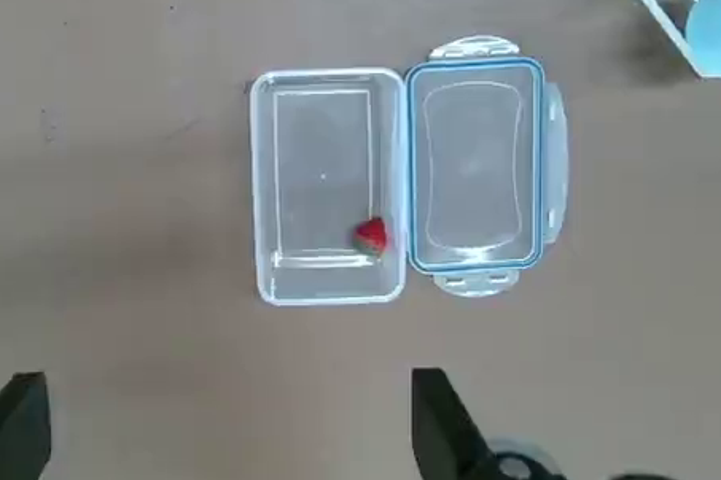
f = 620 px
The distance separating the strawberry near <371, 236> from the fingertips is 44.1 cm.
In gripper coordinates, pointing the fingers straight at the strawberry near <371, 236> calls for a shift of 10.4 cm right and 6.8 cm down.
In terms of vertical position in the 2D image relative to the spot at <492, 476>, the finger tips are further up.
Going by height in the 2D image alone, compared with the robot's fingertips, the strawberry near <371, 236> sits higher.
